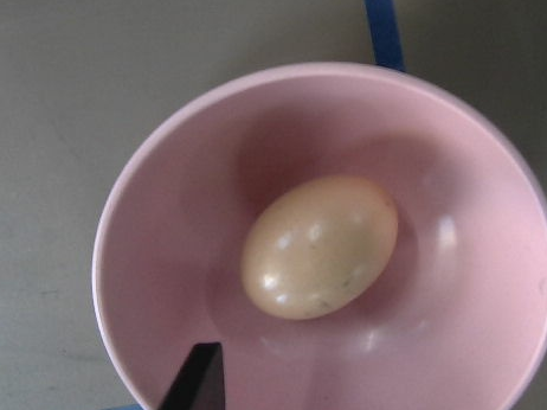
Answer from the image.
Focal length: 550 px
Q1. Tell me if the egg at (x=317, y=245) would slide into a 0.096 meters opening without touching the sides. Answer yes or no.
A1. yes

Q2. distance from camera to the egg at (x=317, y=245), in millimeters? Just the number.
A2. 178

